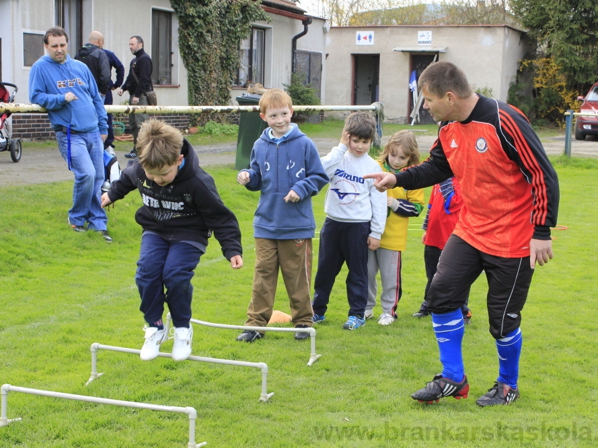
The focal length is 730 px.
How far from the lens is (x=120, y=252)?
8.65 m

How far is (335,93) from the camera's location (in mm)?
33196

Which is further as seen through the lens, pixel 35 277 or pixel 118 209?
pixel 118 209

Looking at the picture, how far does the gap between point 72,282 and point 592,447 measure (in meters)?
5.23

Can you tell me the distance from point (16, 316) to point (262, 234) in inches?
88.6

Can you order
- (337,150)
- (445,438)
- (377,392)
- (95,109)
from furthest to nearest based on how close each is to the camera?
(95,109) → (337,150) → (377,392) → (445,438)

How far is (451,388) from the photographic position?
4.46 metres

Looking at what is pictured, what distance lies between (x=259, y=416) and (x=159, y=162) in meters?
1.59

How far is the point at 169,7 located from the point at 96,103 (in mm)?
11886

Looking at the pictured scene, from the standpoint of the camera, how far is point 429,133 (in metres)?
25.0

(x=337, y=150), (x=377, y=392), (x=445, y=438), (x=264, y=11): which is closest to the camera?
(x=445, y=438)

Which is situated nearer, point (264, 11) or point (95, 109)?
point (95, 109)

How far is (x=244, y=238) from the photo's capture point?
32.5ft

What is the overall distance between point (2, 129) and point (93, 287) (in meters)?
6.34

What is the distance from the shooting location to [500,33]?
97.5 ft

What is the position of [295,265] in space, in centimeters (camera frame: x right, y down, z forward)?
(-3, 33, 577)

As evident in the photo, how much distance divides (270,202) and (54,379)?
6.66ft

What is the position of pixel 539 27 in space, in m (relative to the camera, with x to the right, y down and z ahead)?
(10.21, -8.38, 31.11)

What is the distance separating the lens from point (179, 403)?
4446 millimetres

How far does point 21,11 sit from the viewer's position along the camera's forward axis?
15.0 meters

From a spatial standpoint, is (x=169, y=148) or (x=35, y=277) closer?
(x=169, y=148)

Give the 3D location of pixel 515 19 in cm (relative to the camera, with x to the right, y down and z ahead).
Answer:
(975, -921, 3292)

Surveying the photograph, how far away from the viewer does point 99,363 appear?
5.07 meters
